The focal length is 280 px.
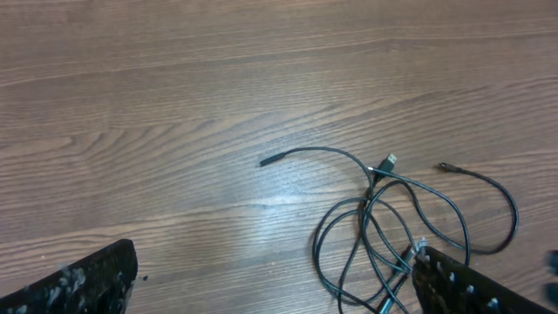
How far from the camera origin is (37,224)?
34.3cm

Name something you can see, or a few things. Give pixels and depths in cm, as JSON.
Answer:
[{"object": "plug", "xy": [264, 162], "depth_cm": 39.2}]

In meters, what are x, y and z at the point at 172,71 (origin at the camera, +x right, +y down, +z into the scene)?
(-0.156, -0.124, 0.409)

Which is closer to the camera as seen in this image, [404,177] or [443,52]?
[404,177]

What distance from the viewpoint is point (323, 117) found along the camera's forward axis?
419 millimetres

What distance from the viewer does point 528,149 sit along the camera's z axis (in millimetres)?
448

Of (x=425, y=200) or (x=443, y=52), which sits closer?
(x=425, y=200)

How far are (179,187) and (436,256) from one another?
0.338 meters

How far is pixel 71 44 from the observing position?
40.1 cm

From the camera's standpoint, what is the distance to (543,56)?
1.626 feet

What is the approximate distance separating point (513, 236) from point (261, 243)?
365 millimetres

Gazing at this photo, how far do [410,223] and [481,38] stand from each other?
35.6cm

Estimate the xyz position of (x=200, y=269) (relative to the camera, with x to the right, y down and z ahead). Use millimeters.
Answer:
(-100, 139, 352)

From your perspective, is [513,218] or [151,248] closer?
[151,248]

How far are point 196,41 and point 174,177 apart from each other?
0.208 metres

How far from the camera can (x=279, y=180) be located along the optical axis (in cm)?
39.0

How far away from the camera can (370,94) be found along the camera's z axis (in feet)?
1.435

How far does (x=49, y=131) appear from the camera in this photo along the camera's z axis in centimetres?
37.0
